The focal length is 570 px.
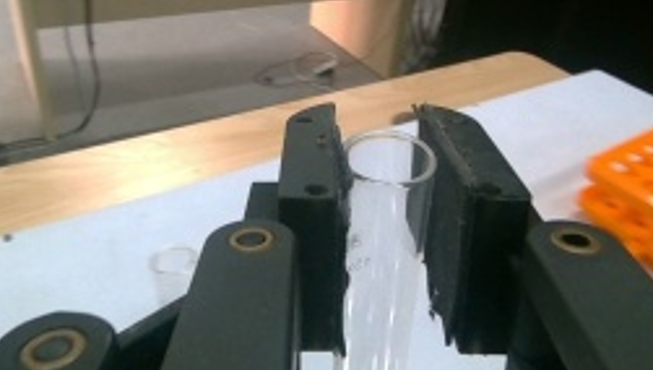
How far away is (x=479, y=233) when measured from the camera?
8.1 centimetres

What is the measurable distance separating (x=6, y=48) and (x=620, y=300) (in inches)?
91.48

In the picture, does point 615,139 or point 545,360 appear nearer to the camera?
point 545,360

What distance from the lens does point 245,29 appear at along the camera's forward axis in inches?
89.34

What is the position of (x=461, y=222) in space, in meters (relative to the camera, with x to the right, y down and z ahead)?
(0.020, 0.005, 0.083)

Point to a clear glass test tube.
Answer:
(373,274)

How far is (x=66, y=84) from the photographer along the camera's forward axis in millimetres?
1634

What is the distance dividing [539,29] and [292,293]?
1.50 m

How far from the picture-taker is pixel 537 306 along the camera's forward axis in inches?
2.79

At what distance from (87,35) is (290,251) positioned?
4.913 ft

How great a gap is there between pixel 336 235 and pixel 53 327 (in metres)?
0.04

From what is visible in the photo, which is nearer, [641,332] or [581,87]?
[641,332]

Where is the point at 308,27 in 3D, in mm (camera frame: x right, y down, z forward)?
(-77, -665, 2346)

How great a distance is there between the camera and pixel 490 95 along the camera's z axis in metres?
0.59

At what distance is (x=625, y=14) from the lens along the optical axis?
1.20 m

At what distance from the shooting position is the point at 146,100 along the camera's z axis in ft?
5.76

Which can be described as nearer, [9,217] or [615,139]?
[9,217]

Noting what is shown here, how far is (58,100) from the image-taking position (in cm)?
164.2
